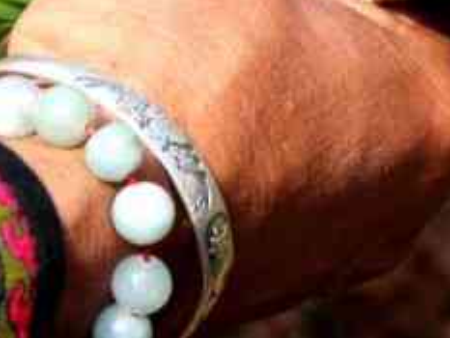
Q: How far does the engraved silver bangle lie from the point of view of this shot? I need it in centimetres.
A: 48.8 cm
